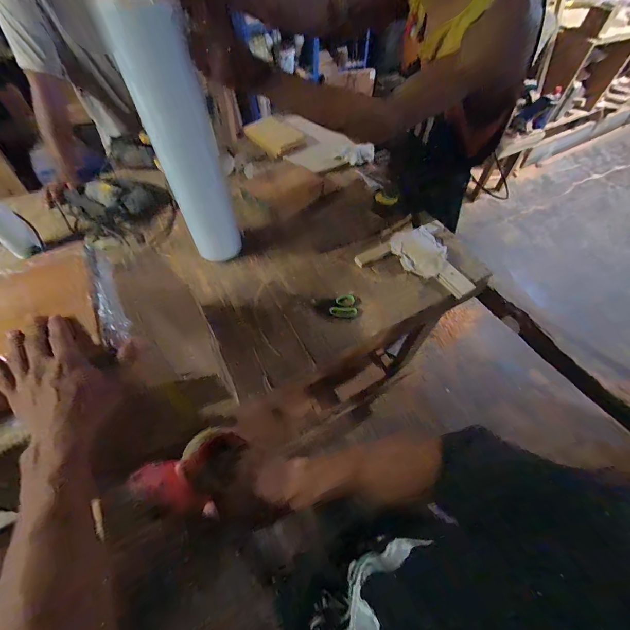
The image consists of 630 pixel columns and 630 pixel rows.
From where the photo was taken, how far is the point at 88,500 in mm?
287

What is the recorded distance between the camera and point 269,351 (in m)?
0.685

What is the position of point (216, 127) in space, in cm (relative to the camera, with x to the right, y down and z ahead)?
(-33.1, -62.9, 100.6)

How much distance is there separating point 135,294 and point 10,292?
0.148m

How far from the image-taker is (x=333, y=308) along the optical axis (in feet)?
2.417

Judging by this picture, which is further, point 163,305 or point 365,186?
point 365,186

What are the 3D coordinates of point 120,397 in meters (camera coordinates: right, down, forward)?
(-0.229, 0.097, 0.353)

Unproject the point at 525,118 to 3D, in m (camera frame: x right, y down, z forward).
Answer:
(1.331, -1.244, 1.890)

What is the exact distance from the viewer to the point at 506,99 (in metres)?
0.700

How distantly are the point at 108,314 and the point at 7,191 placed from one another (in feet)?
6.062

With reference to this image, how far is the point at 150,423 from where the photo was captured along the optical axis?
1.219 ft

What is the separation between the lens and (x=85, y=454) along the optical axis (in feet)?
0.992

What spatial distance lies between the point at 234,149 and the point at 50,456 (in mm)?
1037

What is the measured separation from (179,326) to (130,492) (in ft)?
0.858

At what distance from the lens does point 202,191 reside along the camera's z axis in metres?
0.676

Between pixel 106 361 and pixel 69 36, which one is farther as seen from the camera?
pixel 69 36

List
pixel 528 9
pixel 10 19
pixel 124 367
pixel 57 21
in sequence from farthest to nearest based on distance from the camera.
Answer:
pixel 57 21
pixel 10 19
pixel 528 9
pixel 124 367

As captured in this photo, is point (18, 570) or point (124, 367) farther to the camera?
point (124, 367)

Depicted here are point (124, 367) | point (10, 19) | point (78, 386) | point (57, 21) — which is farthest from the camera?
point (57, 21)

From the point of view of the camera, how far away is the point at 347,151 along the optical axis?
1.057 m

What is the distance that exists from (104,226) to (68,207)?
0.528ft

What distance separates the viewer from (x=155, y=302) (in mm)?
501

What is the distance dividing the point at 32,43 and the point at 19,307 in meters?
0.969
